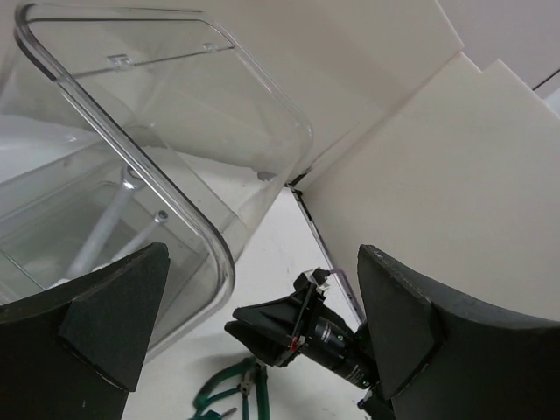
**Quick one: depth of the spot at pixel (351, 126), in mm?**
897 mm

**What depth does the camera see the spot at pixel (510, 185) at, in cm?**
70.9 cm

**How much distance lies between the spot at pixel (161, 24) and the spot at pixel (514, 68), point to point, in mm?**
1140 mm

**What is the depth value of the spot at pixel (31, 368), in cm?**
6.8 cm

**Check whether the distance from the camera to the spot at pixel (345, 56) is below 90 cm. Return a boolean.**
true

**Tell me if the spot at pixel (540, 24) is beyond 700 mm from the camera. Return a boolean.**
true

